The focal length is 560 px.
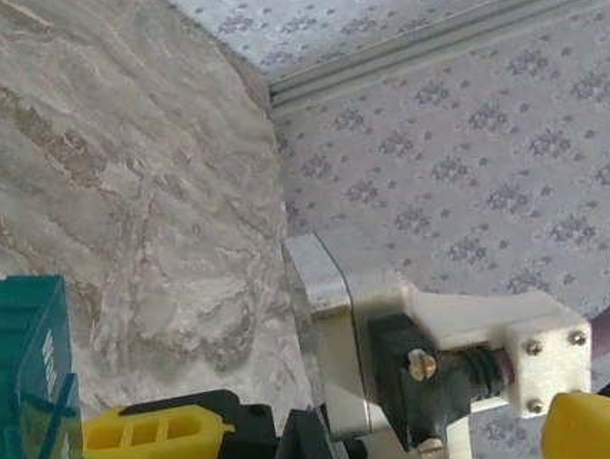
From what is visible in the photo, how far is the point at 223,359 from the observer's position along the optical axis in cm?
59.3

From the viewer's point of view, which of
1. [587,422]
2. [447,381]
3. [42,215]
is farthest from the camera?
[42,215]

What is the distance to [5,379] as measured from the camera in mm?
96

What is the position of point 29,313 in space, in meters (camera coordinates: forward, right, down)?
(0.111, -0.057, 0.017)

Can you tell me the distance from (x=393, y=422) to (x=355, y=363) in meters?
0.014

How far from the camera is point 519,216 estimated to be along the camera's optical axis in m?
0.759

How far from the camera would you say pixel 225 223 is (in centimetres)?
65.4

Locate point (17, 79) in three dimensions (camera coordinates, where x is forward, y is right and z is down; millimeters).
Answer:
(414, -223, -117)

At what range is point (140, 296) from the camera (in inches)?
19.45

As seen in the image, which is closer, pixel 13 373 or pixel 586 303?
pixel 13 373

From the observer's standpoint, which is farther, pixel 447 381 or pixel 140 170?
pixel 140 170

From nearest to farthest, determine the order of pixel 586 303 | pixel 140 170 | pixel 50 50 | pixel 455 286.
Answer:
pixel 50 50
pixel 140 170
pixel 586 303
pixel 455 286

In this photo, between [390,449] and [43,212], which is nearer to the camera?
[390,449]

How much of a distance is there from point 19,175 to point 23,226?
3.9 cm

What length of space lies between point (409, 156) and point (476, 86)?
132 mm

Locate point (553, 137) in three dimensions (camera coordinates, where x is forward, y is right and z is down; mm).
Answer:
(752, 321, -119)

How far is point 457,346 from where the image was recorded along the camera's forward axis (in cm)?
11.7

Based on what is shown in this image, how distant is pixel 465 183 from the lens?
2.598 ft

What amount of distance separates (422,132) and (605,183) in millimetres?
241

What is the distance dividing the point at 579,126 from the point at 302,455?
27.85 inches

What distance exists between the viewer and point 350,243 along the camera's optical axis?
141mm

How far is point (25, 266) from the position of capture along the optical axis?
386 mm

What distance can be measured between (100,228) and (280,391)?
0.336m
